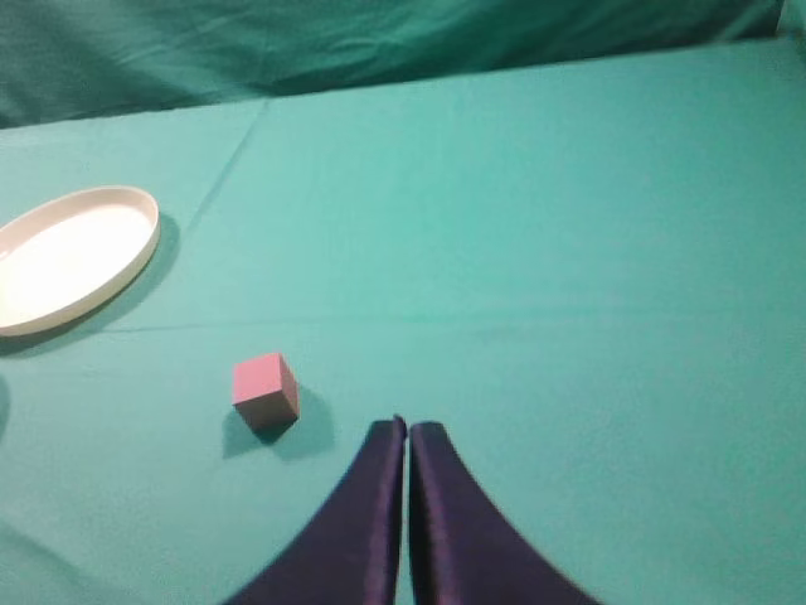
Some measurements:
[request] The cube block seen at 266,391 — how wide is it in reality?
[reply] about 3.9 cm
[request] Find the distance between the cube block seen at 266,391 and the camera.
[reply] about 35.5 cm
